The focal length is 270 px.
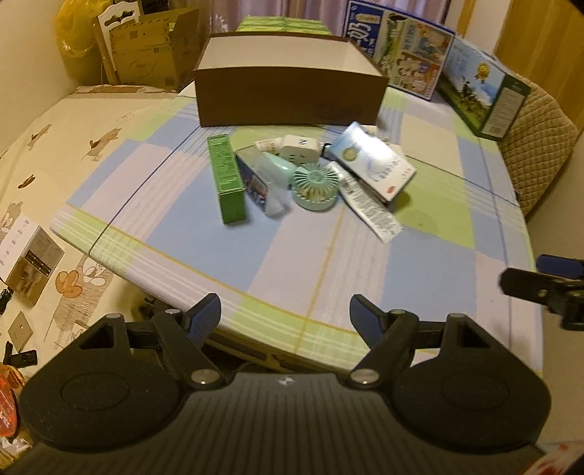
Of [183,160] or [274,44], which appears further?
[274,44]

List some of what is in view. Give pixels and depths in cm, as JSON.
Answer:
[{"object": "white plug adapter", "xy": [301, 147], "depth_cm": 37.9}, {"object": "white tube", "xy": [369, 204], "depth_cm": 37.9}, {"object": "blue-white medicine box", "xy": [372, 163], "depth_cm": 36.2}, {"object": "open brown box", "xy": [289, 98], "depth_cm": 43.1}, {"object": "mint hand fan", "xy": [314, 185], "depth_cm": 35.4}, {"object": "green box", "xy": [226, 178], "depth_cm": 30.7}]

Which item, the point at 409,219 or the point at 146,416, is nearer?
the point at 146,416

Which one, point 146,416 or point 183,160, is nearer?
point 146,416

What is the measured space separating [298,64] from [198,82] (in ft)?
1.097

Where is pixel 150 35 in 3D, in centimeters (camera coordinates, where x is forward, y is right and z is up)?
(84.4, -61.1, 89.1)

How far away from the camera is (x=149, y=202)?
35.4 centimetres

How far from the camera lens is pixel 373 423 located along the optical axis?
4.5 cm

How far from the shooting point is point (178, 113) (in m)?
0.479

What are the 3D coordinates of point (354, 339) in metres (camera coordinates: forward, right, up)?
(0.271, 0.069, -0.107)

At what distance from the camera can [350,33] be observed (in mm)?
550

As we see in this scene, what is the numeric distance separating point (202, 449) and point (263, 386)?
0.91 inches

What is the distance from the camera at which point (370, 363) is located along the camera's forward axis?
6.8 cm

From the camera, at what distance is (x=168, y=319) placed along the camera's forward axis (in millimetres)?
90

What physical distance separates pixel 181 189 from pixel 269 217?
137 mm

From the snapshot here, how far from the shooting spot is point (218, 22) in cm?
131.2

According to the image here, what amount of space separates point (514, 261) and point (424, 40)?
0.563m

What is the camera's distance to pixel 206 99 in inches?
15.75
